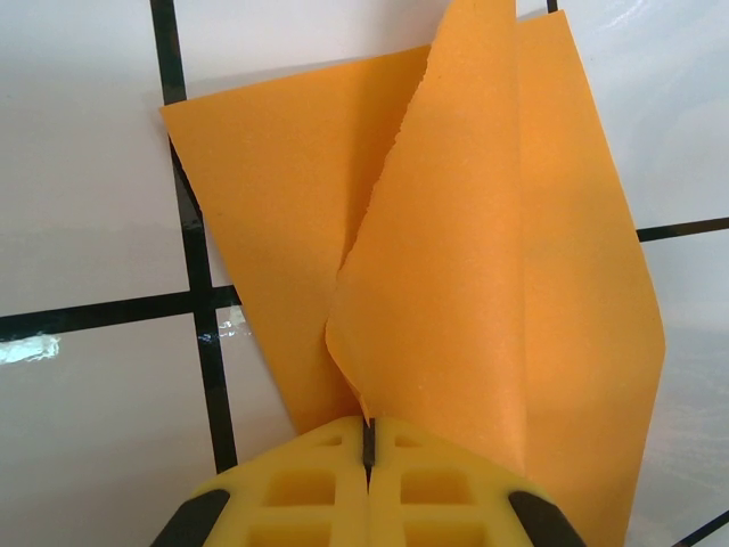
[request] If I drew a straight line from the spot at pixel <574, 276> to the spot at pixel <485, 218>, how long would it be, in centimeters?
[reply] 4.6 centimeters
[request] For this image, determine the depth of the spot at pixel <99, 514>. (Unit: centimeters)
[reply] 7.6 centimeters
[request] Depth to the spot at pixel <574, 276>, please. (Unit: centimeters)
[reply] 12.0 centimeters
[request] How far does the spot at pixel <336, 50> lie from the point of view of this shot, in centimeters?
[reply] 9.5 centimeters
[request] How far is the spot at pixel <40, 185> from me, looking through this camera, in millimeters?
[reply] 73 millimeters
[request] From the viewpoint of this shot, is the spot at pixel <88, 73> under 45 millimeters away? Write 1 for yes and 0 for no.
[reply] 0
